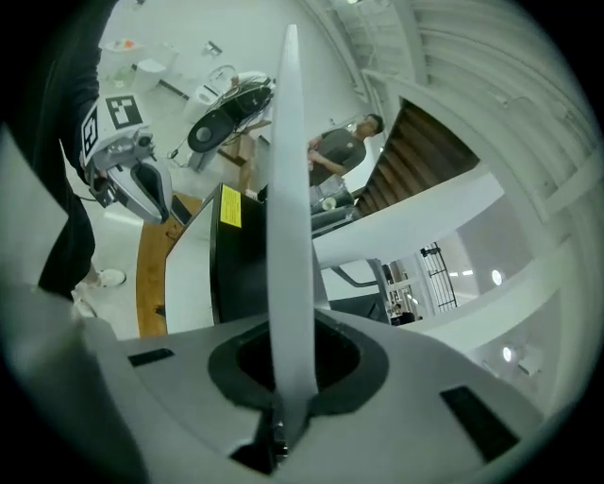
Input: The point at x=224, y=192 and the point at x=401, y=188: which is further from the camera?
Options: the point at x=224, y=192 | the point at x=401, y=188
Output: the point at x=401, y=188
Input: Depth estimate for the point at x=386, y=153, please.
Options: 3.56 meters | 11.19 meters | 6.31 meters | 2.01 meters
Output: 2.01 meters
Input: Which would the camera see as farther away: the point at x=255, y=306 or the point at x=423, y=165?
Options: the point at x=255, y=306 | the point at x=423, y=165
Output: the point at x=423, y=165
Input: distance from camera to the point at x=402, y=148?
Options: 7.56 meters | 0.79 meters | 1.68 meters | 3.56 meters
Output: 1.68 meters
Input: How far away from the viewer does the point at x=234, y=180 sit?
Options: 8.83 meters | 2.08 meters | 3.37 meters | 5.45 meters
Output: 2.08 meters
